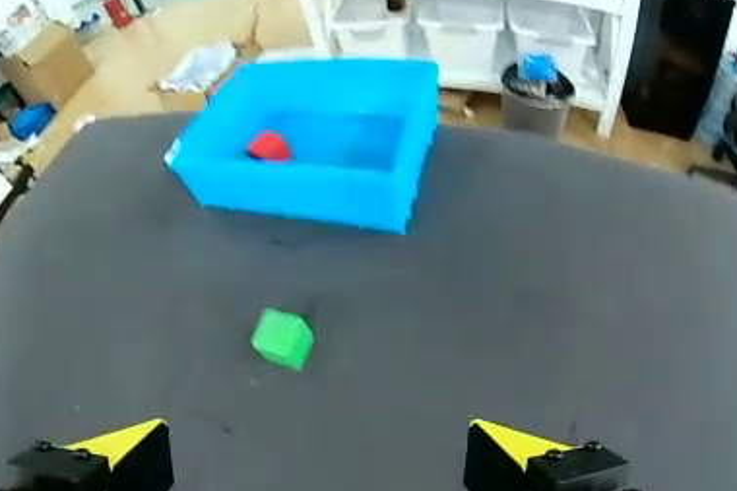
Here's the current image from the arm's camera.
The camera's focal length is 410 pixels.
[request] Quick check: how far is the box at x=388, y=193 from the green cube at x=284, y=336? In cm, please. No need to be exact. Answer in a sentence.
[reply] As the crow flies, the box at x=388, y=193 to the green cube at x=284, y=336 is 13 cm.
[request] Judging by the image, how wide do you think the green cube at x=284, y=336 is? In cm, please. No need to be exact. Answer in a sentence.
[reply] To fit around the green cube at x=284, y=336, the fingers should spread 4 cm.
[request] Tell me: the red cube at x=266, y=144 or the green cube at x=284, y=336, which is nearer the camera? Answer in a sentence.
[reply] Of the red cube at x=266, y=144 and the green cube at x=284, y=336, the one in front from the camera's view is the green cube.
